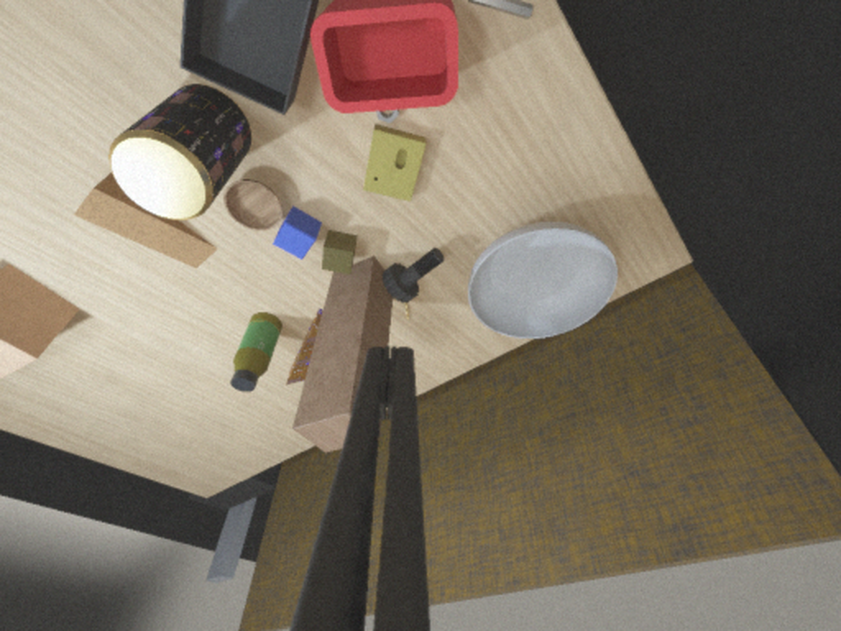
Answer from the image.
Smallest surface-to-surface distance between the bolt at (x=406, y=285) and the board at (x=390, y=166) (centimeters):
6
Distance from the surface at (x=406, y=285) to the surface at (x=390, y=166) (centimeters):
14
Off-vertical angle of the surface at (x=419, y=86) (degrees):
0
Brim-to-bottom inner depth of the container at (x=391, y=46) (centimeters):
5
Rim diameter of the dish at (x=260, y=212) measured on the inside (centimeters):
6
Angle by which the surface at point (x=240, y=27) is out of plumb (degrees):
90
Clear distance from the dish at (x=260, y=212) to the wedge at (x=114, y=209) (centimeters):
7
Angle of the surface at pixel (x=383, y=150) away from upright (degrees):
90
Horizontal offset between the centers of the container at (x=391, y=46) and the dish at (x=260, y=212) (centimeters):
21
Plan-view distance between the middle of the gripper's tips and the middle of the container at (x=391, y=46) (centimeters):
4
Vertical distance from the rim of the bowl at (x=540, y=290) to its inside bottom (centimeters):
4
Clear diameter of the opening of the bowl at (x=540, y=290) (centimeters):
16
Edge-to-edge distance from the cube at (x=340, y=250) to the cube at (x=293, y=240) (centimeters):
1
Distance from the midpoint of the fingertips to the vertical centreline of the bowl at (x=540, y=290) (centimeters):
24
